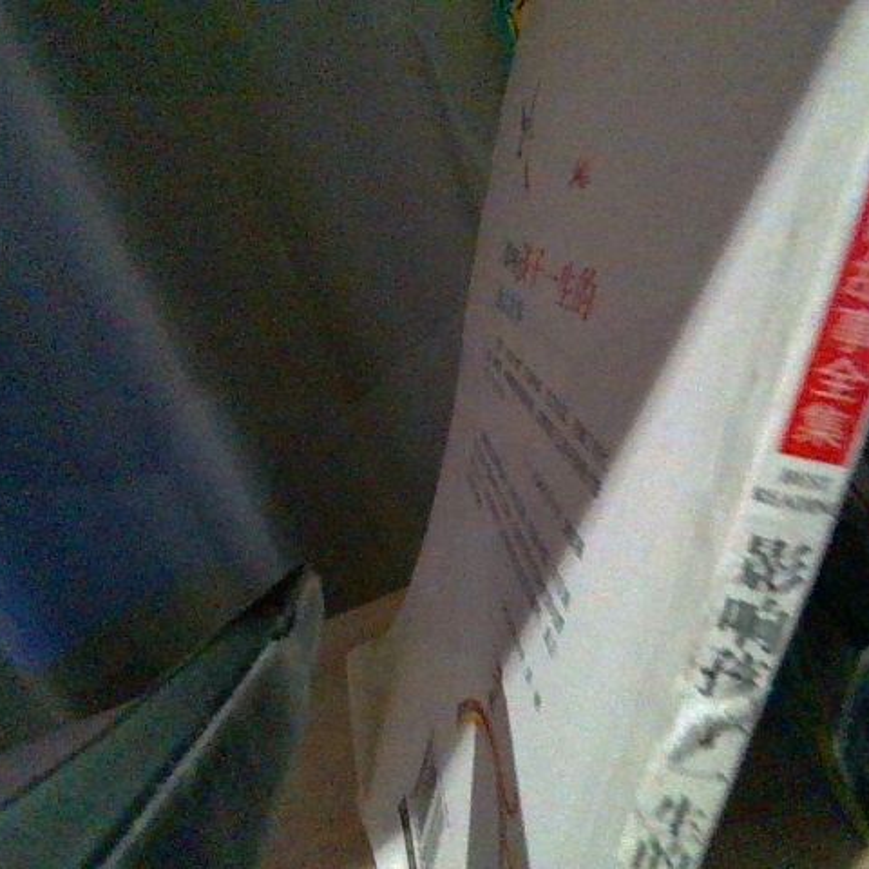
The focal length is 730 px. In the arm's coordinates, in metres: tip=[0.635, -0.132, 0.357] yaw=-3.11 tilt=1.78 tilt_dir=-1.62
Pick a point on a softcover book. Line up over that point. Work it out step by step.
Softcover book: pixel (674, 471)
Going straight down, the gripper lands at: (554, 596)
Gap right in the picture ≈ 0.016 m
Gap up in the picture ≈ -0.023 m, after correcting for the viewing angle (in raw pixels, the point is above the landing spot)
Picture right, in the arm's axes = (cos(yaw), sin(yaw)) = (cos(-3.11), sin(-3.11)) = (-1.000, -0.032)
Picture up, in the arm's axes = (-sin(yaw), cos(yaw)) = (0.032, -1.000)
Move = gap right × picture right + gap up × picture up = 0.016 × (-1.000, -0.032) + (-0.023) × (0.032, -1.000) = (-0.017, 0.022) m
Goal = tip + move = (0.635, -0.132) + (-0.017, 0.022) = (0.618, -0.110) m
Distance to move = √((-0.017)² + 0.022²) = 0.028 m
Lined up already (within 0.02 m)? 0.028 ≥ 0.02, so no
